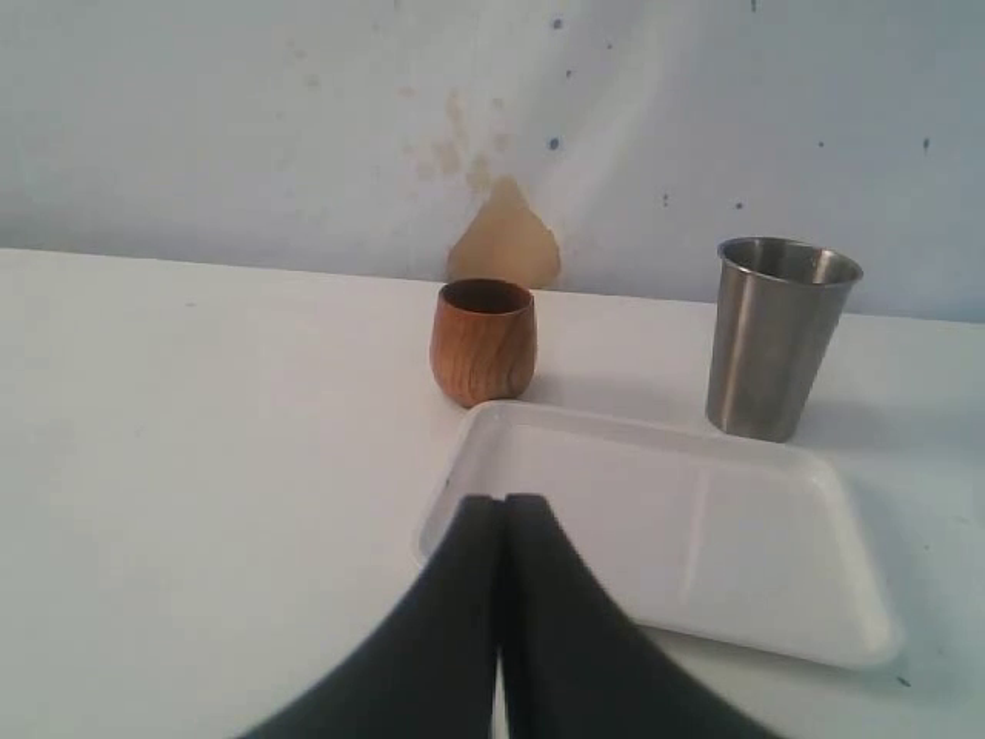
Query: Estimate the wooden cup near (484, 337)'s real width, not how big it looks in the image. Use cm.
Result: Just about 7.2 centimeters.
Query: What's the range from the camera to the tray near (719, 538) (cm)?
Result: Somewhere near 42.7 centimeters.
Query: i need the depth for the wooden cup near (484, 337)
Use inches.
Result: Roughly 19.7 inches.
